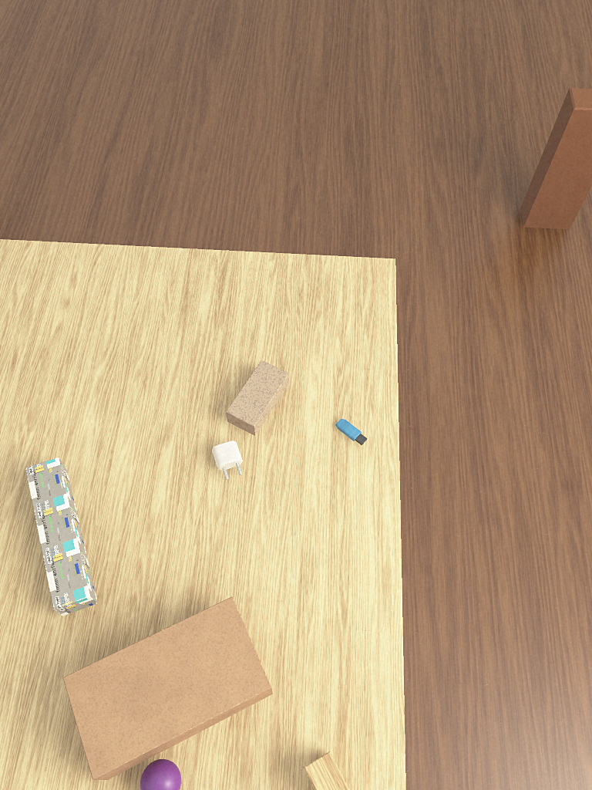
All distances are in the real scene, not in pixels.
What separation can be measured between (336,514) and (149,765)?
36.3 cm

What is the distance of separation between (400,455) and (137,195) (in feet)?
3.81

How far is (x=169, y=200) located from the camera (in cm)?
211.3

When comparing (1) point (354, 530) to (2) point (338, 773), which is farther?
(1) point (354, 530)

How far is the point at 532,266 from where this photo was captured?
1998mm

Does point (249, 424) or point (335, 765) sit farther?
point (249, 424)

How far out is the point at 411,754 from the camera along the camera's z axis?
137.4 cm

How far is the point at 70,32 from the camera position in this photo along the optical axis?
252.7 cm

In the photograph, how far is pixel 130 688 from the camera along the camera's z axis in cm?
73.3

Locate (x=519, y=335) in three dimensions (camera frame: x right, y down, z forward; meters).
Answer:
(0.616, -0.165, 1.878)

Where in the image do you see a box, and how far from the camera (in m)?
[60,538], 0.844 m

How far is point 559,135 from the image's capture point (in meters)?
1.80

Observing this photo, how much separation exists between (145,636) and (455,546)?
3.094 feet

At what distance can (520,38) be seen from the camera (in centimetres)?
253.1

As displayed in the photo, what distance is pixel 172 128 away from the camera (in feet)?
7.46

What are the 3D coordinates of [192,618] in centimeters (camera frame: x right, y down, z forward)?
(-11.7, 25.3, 77.0)

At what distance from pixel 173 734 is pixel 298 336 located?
56.8 centimetres
